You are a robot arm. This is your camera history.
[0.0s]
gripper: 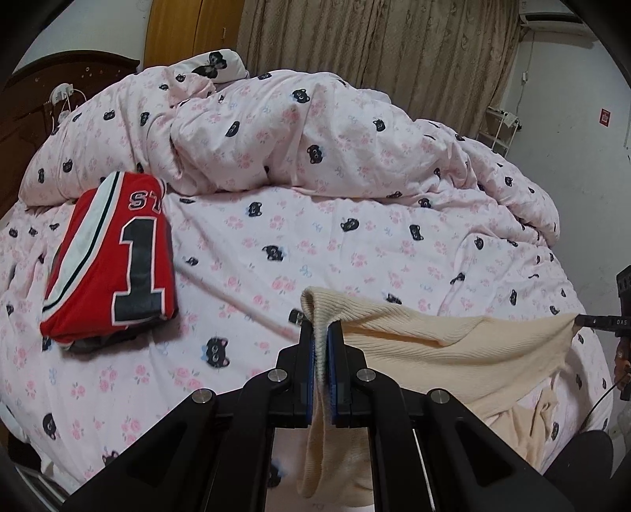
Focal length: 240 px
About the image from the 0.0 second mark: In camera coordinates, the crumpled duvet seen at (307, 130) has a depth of 14.3 inches.
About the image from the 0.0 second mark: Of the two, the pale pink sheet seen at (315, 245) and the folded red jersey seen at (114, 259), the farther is the pale pink sheet.
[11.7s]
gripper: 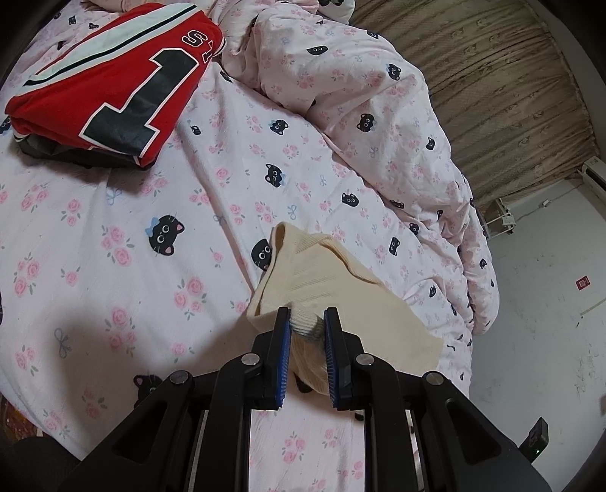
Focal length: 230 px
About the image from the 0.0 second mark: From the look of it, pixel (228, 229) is 14.4 inches from the camera.
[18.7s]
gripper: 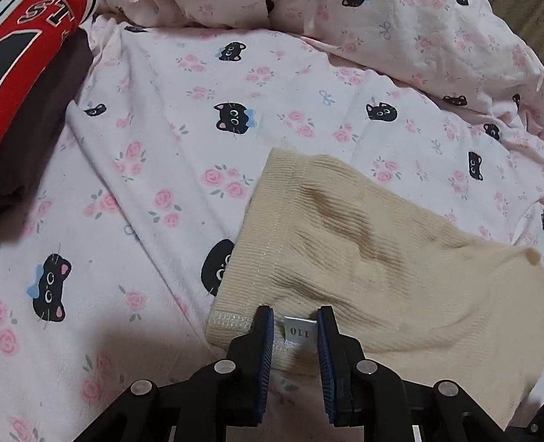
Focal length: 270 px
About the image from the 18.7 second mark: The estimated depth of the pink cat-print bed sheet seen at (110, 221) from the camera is 4.9 inches.
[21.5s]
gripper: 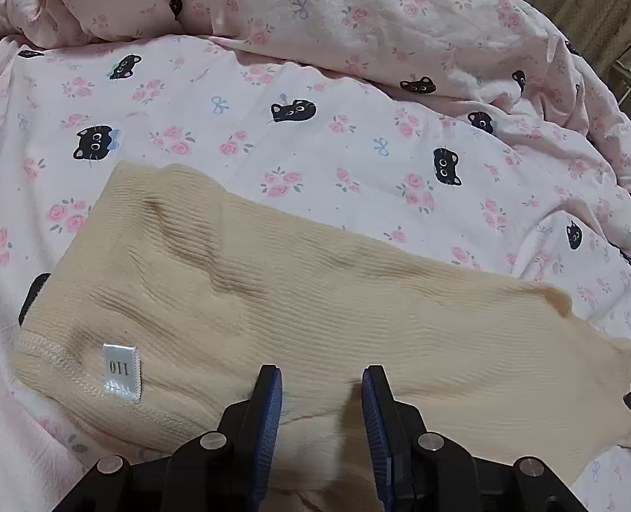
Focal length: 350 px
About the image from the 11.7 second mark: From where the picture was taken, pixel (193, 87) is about 6.0 inches away.
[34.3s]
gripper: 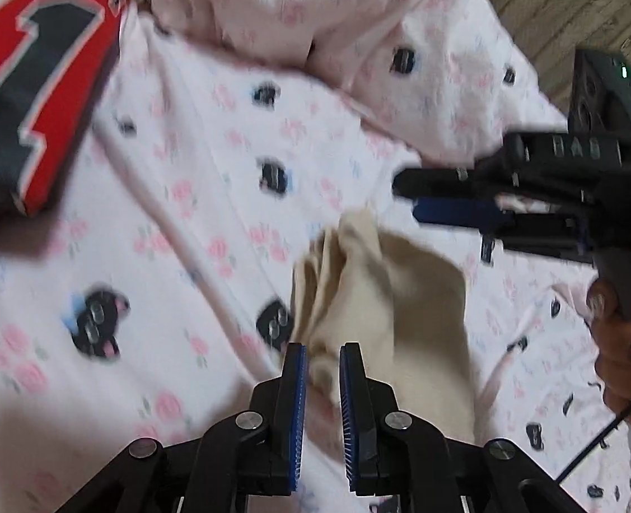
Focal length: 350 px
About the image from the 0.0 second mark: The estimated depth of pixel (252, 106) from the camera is 13.3 inches.
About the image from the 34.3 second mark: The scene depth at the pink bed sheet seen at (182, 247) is 6.7 inches.
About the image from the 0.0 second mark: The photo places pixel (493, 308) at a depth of 12.4 inches.
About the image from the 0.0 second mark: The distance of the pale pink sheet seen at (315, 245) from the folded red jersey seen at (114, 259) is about 10.8 inches.
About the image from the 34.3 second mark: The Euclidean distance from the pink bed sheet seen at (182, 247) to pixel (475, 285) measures 11.3 inches.
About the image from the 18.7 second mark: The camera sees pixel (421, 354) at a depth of 4.7 inches.
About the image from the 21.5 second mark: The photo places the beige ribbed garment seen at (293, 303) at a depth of 5.6 inches.
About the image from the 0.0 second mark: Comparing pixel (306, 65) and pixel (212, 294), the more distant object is pixel (306, 65).
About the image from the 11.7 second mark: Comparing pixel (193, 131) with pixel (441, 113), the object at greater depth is pixel (441, 113).
